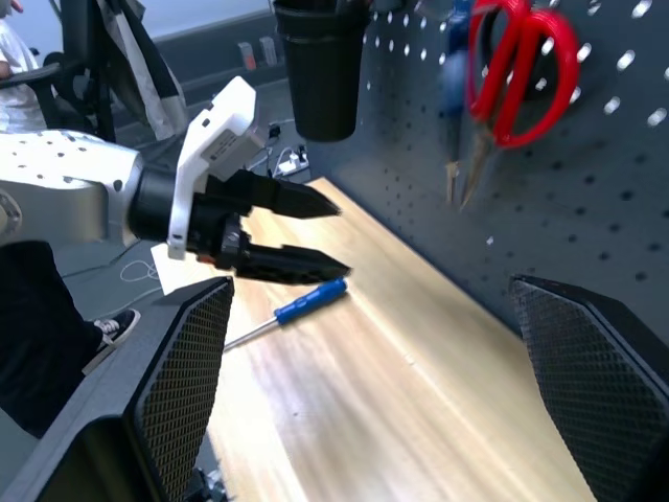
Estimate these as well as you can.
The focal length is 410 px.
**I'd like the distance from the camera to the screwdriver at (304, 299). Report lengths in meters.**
~0.452 meters

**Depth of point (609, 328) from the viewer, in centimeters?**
~7.0 centimeters

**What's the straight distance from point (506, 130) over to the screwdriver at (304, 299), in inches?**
~10.6 inches

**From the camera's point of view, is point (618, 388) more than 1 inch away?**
Yes

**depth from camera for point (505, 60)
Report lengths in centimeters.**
~23.6 centimeters

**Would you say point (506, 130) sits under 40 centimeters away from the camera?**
Yes

